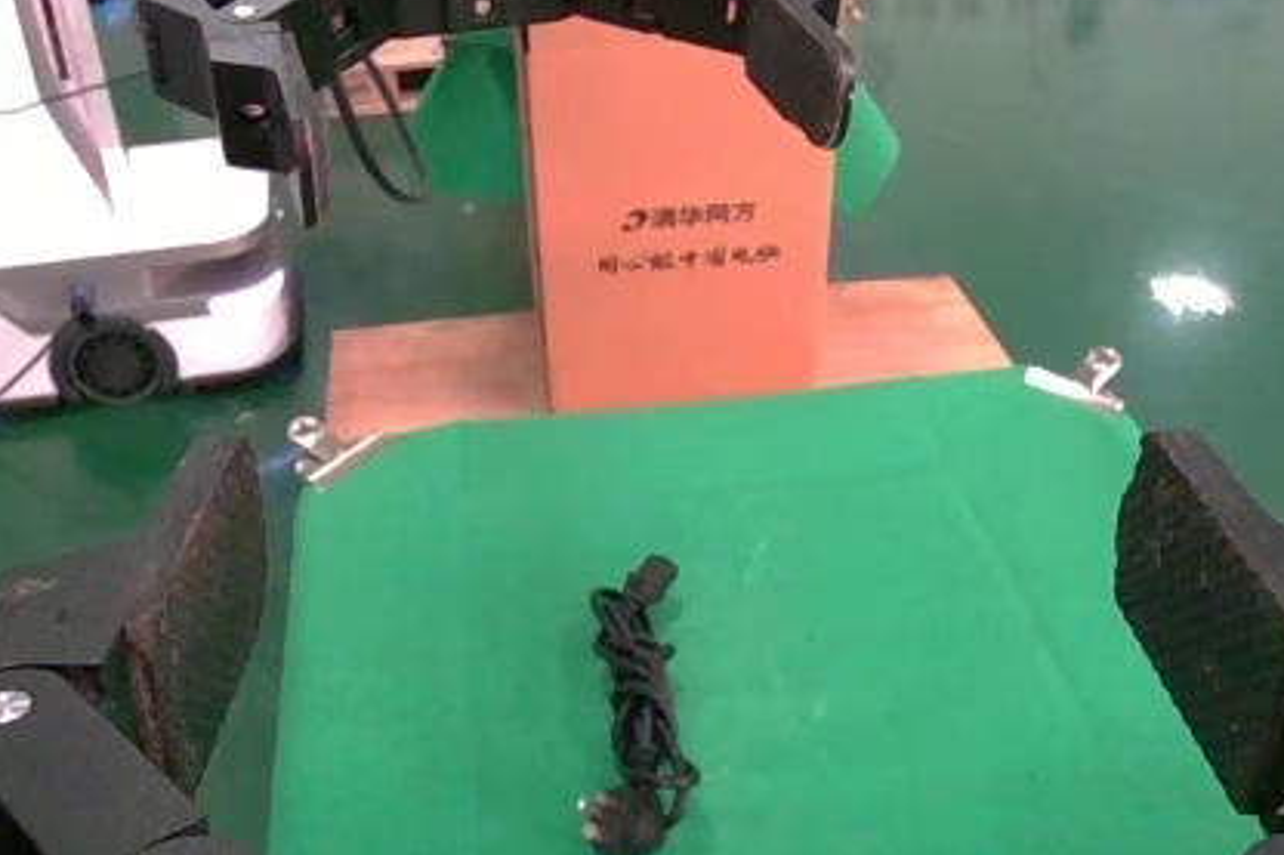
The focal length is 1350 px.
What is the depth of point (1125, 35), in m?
3.08
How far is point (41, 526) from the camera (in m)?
2.04
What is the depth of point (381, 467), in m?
0.96
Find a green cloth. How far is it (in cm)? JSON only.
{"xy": [955, 813], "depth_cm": 69.7}
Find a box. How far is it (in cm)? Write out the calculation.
Position in the image: (683, 186)
Endpoints: (535, 219), (830, 196)
Size in pixels = √((830 - 535)² + (219 - 196)²) = 296 px
Physical size ≈ 39.5 cm
Distance = focal length × physical size / size in pixels = 1350 × 39.5 / 296 = 180.2 cm
